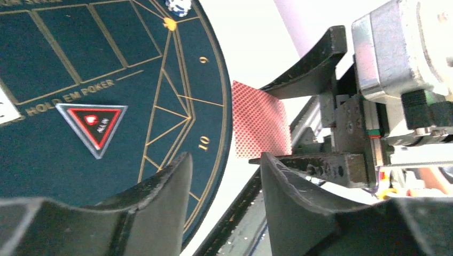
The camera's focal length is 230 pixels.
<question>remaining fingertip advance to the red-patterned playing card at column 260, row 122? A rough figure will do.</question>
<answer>6 centimeters from the fingertips.</answer>
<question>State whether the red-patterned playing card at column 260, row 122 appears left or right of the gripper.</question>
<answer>Looks like right.</answer>
